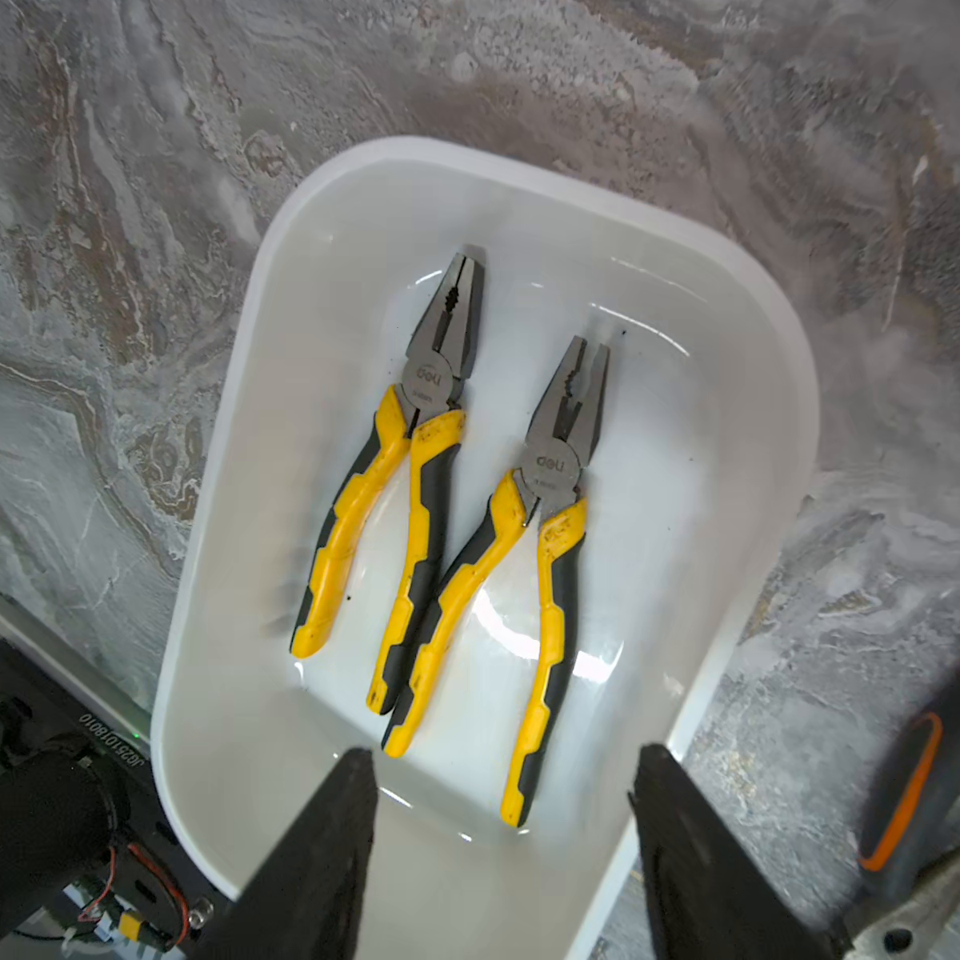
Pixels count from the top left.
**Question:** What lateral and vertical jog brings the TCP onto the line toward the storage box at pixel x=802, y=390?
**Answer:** 6.7 cm to the right, 4.8 cm up

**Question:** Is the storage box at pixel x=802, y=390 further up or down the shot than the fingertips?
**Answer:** up

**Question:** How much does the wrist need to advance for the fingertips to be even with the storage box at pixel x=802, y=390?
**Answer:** 5.9 cm

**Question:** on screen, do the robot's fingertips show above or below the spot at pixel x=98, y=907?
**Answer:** above

